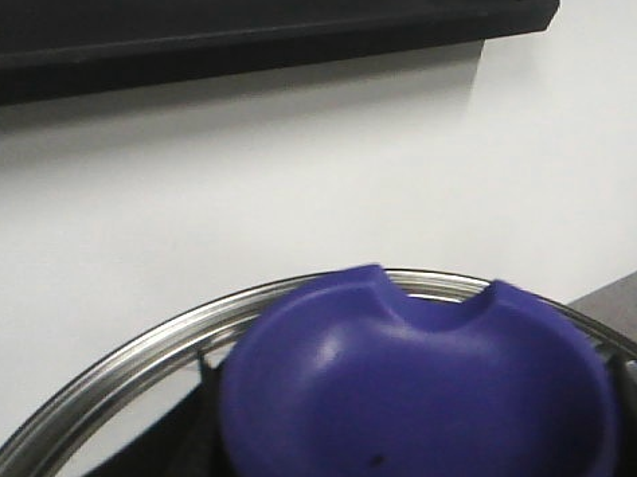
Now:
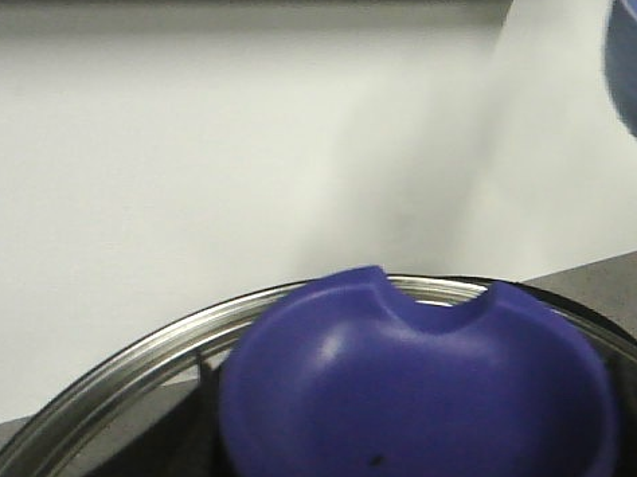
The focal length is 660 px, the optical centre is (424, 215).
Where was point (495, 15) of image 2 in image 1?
[465, 74]
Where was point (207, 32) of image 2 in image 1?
[170, 140]
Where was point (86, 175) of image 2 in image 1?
[53, 311]
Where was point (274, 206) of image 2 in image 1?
hidden
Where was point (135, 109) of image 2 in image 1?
[100, 233]
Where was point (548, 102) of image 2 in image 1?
[523, 152]
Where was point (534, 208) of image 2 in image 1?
[519, 258]
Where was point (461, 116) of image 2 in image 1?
[439, 180]
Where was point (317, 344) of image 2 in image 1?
moved
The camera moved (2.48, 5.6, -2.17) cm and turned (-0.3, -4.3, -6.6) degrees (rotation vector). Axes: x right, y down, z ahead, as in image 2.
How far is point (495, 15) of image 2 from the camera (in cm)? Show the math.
Same point in image 1: (465, 74)
Lens distortion: small
Corrected for the turn = (465, 74) rotated by (0.3, 4.3, 6.6) degrees = (531, 78)
Shift in y = 78 - 15 = 63 px
Pixels from centre = 78 - 215 = -137 px
Depth = (focal length · move down - pixels from centre · move ahead) / shift = (660 · 5.6 - (-137) · (-2.17)) / 63 = (3696 - 297.29) / 63 = 3398.71 / 63 = 53.9 cm
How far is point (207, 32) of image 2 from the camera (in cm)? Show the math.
Same point in image 1: (170, 140)
Lens distortion: small
Corrected for the turn = (170, 140) rotated by (0.3, 4.3, 6.6) degrees = (235, 113)
Shift in y = 113 - 32 = 81 px
Pixels from centre = 113 - 215 = -102 px
Depth = (focal length · move down - pixels from centre · move ahead) / shift = (660 · 5.6 - (-102) · (-2.17)) / 81 = (3696 - 221.34) / 81 = 3474.66 / 81 = 42.9 cm
